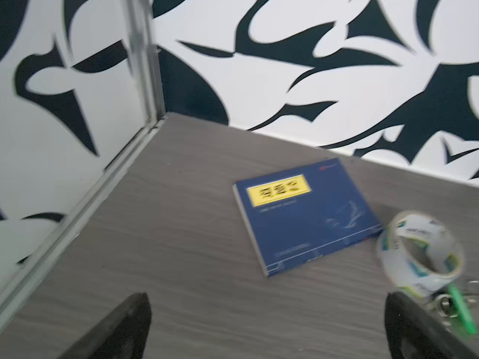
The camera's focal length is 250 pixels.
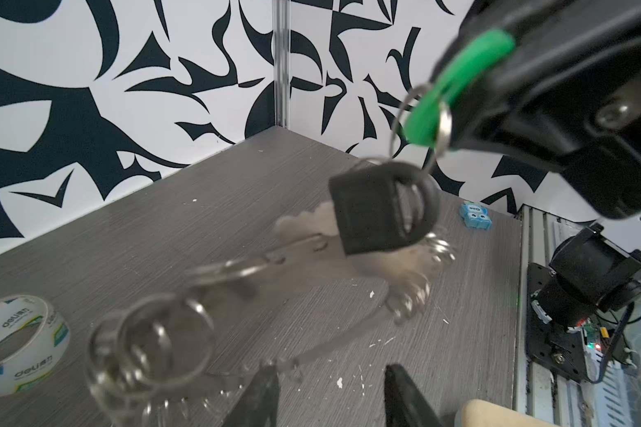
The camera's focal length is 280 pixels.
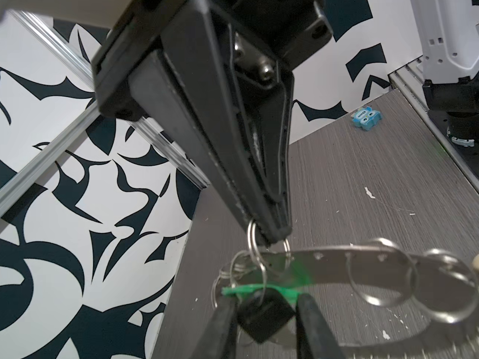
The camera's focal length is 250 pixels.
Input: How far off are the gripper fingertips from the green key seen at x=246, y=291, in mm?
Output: 10 mm
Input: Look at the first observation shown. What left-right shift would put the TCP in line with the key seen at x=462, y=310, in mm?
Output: 233 mm right
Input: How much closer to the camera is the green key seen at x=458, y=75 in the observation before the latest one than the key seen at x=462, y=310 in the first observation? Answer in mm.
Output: 242 mm
